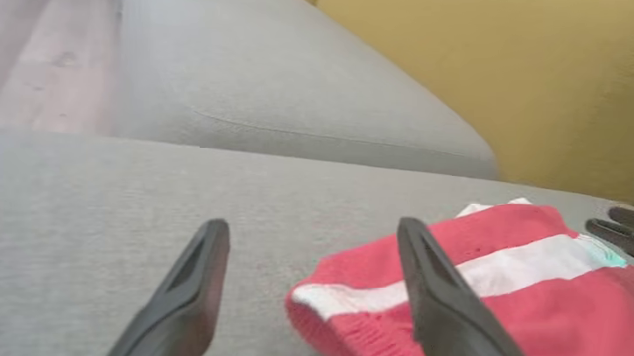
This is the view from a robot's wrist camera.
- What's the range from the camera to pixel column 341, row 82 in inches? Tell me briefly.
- Pixel column 341, row 82 sits 25.8 in from the camera.
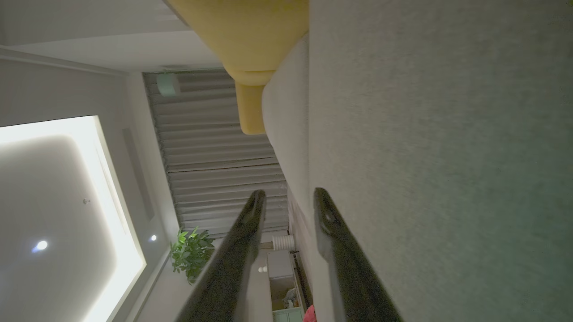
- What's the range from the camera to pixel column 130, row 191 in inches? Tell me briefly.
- Pixel column 130, row 191 sits 126.8 in from the camera.
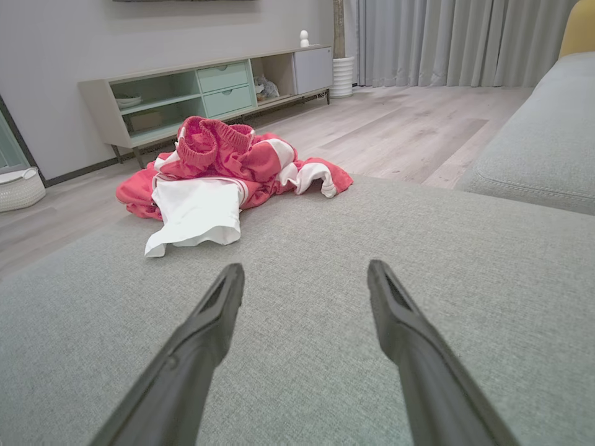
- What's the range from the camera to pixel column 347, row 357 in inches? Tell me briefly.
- Pixel column 347, row 357 sits 7.0 in from the camera.
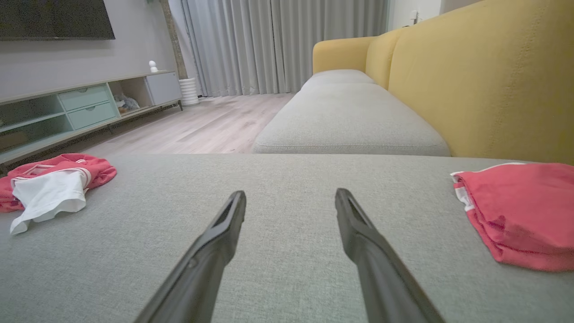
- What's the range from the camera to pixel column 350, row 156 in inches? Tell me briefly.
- Pixel column 350, row 156 sits 17.2 in from the camera.
